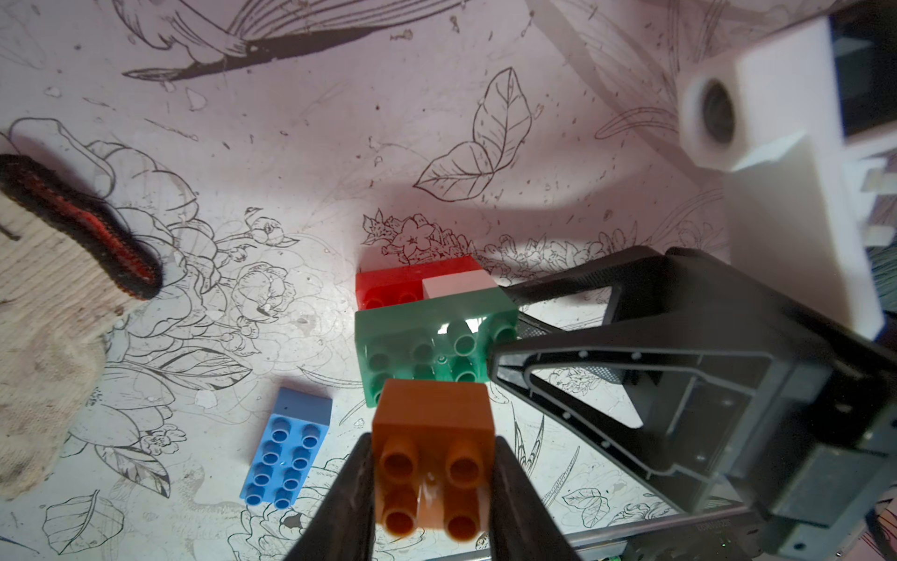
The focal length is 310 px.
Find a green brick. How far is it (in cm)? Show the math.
Pixel: (428, 340)
Opposite edges: (358, 360), (515, 332)
Size in pixels = sqrt((515 - 358)^2 + (360 - 332)^2) = 159 px
Actual size: about 6.2 cm
Depth = focal length * actual size / size in pixels = 310 * 6.2 / 159 = 12.1 cm
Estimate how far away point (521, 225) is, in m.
0.173
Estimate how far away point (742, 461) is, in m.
0.102
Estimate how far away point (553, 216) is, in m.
0.175
